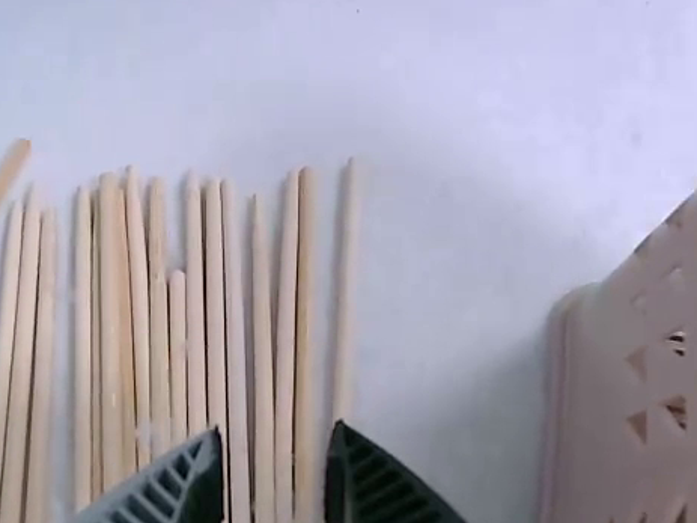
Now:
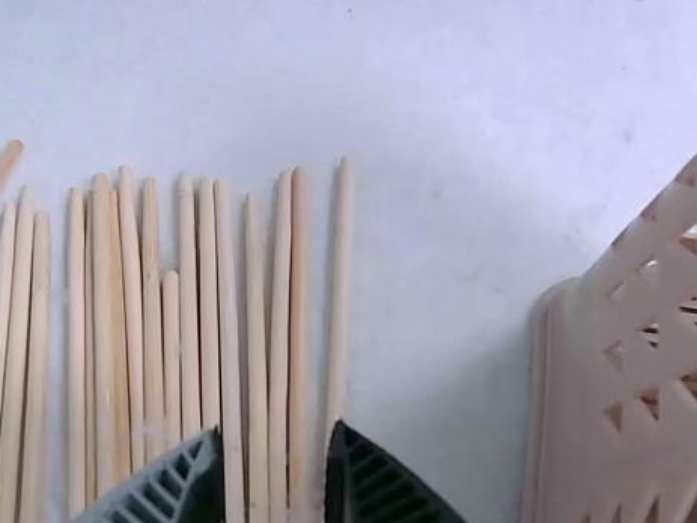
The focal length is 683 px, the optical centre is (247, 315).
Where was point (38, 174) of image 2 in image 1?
[45, 172]
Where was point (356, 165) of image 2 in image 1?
[363, 166]
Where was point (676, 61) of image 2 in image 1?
[684, 63]
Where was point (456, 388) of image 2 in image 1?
[462, 390]
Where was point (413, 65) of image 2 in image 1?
[421, 66]
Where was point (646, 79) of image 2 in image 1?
[654, 81]
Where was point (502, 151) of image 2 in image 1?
[509, 153]
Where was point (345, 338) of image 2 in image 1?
[351, 339]
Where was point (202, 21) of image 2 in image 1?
[210, 20]
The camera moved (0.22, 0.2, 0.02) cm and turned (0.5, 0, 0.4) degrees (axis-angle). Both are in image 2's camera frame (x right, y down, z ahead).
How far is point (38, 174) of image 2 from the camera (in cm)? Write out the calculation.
In image 1: (45, 172)
Lens distortion: small
Corrected for the turn = (45, 172) rotated by (-0.5, 0, -0.4) degrees = (44, 180)
Shift in x = 44 - 38 = 6 px, too small to triangulate
Estimated depth ≈ 23.0 cm
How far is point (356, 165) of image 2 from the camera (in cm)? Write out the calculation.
In image 1: (363, 166)
Lens distortion: small
Corrected for the turn = (363, 166) rotated by (-0.5, 0, -0.4) degrees = (362, 171)
Shift in x = 362 - 356 = 6 px, too small to triangulate
Estimated depth ≈ 23.4 cm
